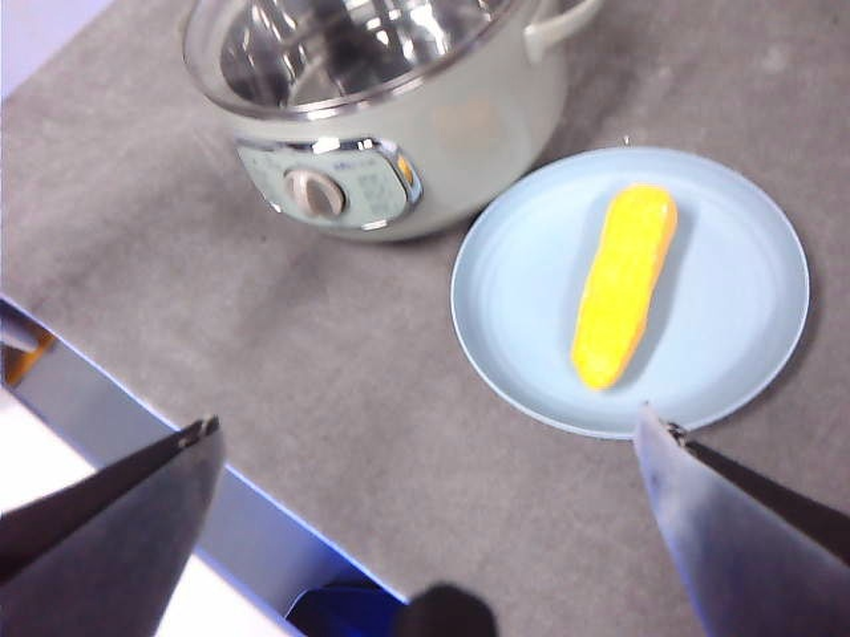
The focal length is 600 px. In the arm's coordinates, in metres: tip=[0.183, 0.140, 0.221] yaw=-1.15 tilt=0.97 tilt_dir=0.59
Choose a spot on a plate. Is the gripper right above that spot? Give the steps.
Plate: pixel (518, 293)
Spot straight below the gripper: (529, 590)
Error right in the image ≈ 0.007 m
Error up in the image ≈ 0.175 m
Image right, in the arm's axes = (cos(yaw), sin(yaw)) = (cos(-1.15), sin(-1.15)) = (0.408, -0.913)
Image up, in the arm's axes = (-sin(yaw), cos(yaw)) = (0.913, 0.408)
Move = error right · image right + error up · image up = 0.007 · (0.408, -0.913) + 0.175 · (0.913, 0.408) = (0.163, 0.065) m
Goal = tip + move = (0.183, 0.140) + (0.163, 0.065) = (0.346, 0.205) m
Distance to move = √(0.163² + 0.065²) = 0.175 m
Lined up (within 0.02 m)? 0.175 ≥ 0.02, so no
